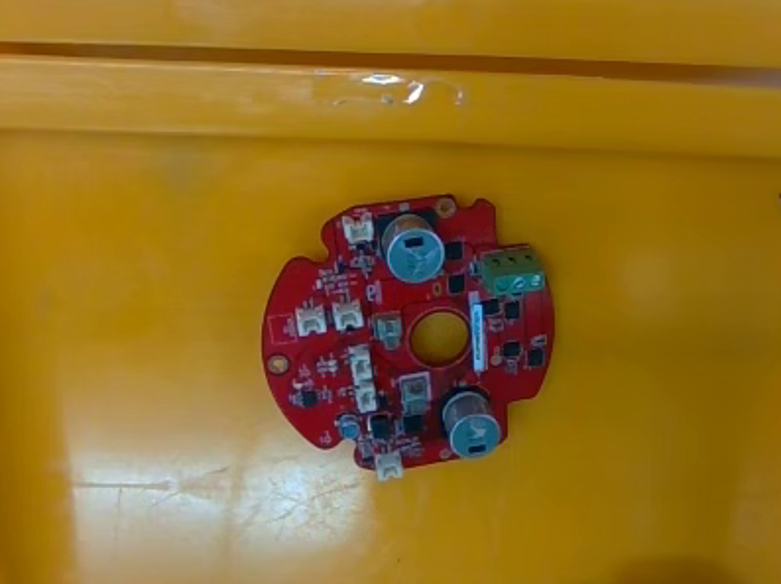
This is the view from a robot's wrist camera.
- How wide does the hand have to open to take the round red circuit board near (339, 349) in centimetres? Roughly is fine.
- 9 centimeters
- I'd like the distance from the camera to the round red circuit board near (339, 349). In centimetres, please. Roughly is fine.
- 24 centimeters
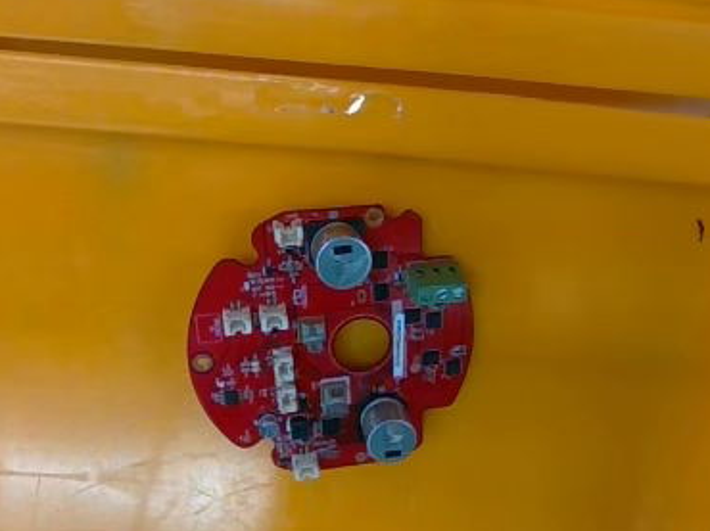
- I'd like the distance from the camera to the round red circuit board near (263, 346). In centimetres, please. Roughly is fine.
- 24 centimeters
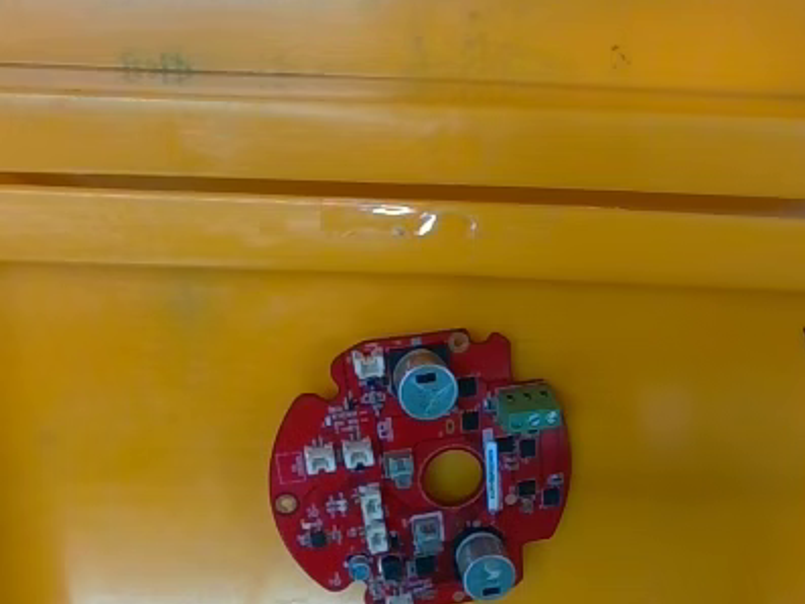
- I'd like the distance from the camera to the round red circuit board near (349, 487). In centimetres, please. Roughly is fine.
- 24 centimeters
